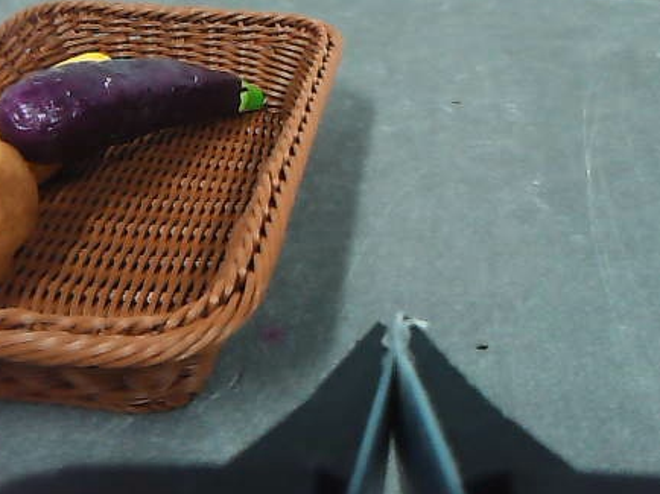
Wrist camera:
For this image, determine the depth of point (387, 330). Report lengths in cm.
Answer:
12.2
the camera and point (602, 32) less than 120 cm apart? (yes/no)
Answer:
Yes
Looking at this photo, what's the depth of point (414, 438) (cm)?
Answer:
10.2
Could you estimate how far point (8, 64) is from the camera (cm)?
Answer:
38.0
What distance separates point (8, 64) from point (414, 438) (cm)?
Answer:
35.5
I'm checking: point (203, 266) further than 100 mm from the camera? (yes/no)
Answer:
Yes
